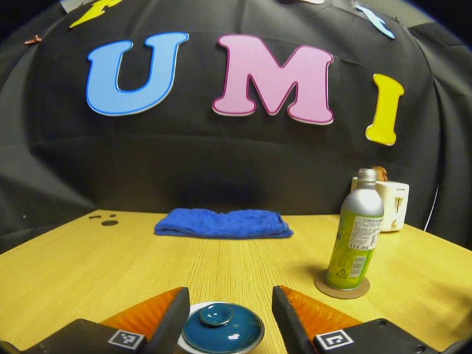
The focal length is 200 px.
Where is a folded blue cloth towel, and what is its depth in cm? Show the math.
Location: (224, 223)
Opposite edges: (157, 223), (287, 225)
Apparent size = √((287 - 157)² + (225 - 223)²) = 130 px
Real size ≈ 33.6 cm
Distance from the camera = focal length × real size / apparent size = 200 × 33.6 / 130 = 51.7 cm
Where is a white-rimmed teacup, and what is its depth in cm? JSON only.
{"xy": [189, 348], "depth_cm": 11.3}
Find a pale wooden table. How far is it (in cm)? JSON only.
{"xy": [80, 270], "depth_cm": 25.3}
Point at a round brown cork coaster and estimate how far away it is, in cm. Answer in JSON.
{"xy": [344, 294], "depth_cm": 22.7}
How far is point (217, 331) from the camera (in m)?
0.126
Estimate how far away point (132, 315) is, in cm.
8.7
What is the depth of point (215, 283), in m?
0.285
